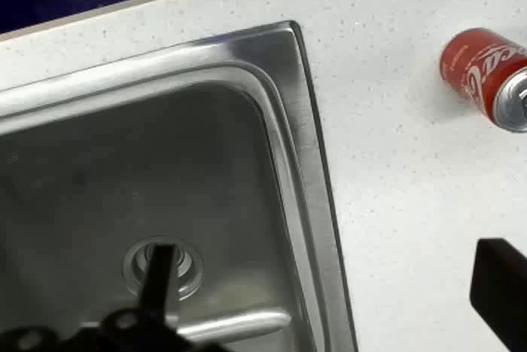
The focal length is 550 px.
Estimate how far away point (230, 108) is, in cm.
55.0
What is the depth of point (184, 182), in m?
0.685
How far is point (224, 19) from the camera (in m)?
0.471
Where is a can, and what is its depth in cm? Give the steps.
Pixel: (513, 83)
Opposite edges: (484, 113), (519, 45)
Size in the image = sqrt((519 - 484)**2 + (113 - 45)**2) = 76 px
Real size ~ 6.1 cm
Distance = focal length * real size / size in the image = 550 * 6.1 / 76 = 44.1 cm
